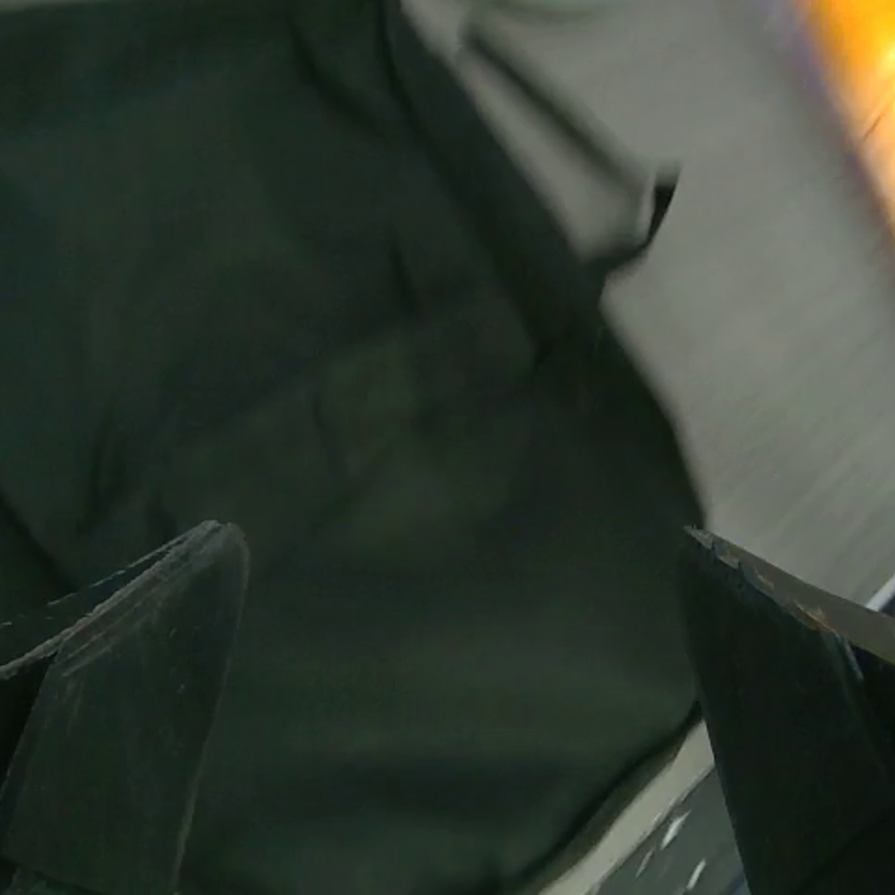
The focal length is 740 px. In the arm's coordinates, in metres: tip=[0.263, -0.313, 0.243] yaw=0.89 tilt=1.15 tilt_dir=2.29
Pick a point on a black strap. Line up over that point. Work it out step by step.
Black strap: pixel (621, 168)
Where the gripper would land: (324, 588)
Offset right in the picture ≈ 0.203 m
Offset up in the picture ≈ 0.296 m
Picture right, in the arm's axes = (cos(yaw), sin(yaw)) = (cos(0.89), sin(0.89)) = (0.629, 0.777)
Picture up, in the arm's axes = (-sin(yaw), cos(yaw)) = (-0.777, 0.629)
Move = offset right × picture right + offset up × picture up = 0.203 × (0.629, 0.777) + 0.296 × (-0.777, 0.629) = (-0.102, 0.344) m
Target = tip + move = (0.263, -0.313) + (-0.102, 0.344) = (0.161, 0.031) m
Distance to move = √((-0.102)² + 0.344²) = 0.359 m
Already lined up (within 0.02 m)? 0.359 ≥ 0.02, so no
